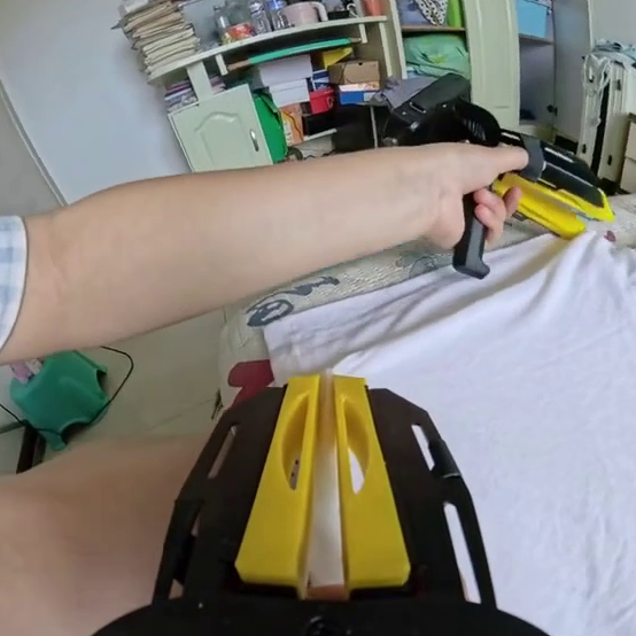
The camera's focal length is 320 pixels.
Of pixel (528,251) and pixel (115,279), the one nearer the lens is pixel (115,279).
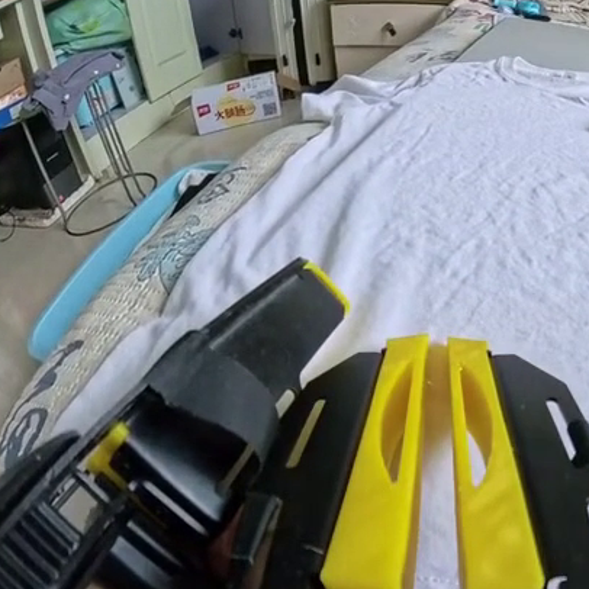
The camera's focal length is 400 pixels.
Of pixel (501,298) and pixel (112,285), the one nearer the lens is pixel (501,298).
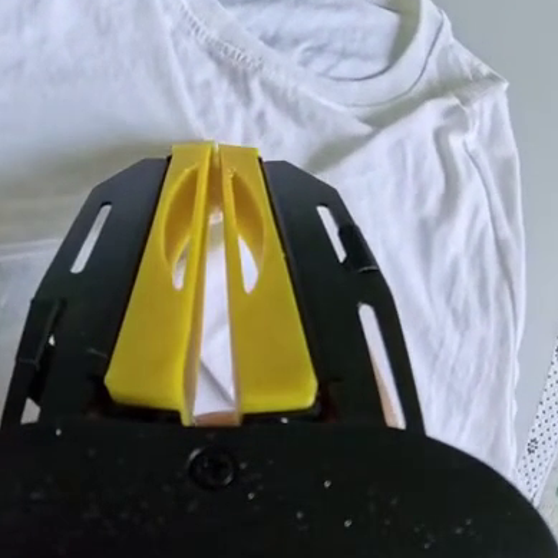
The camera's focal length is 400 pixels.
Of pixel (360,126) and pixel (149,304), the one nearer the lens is pixel (149,304).
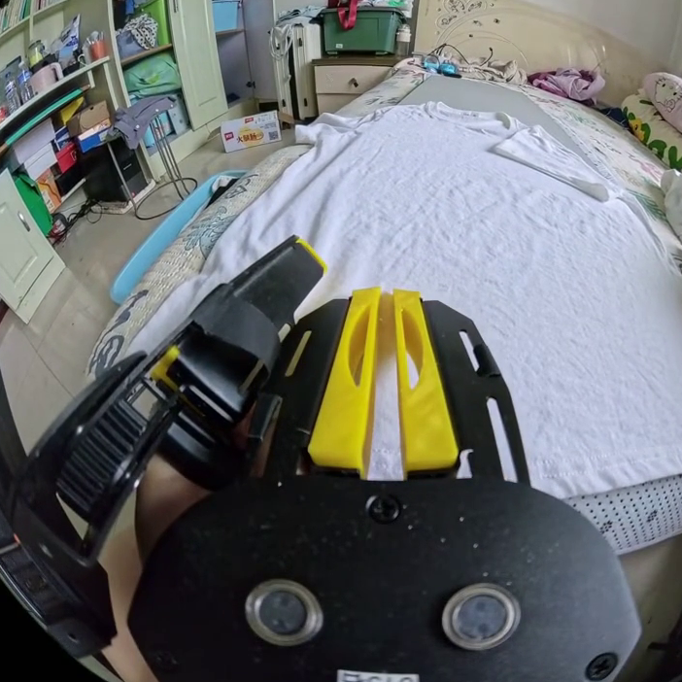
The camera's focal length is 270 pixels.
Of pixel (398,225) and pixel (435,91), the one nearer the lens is pixel (398,225).
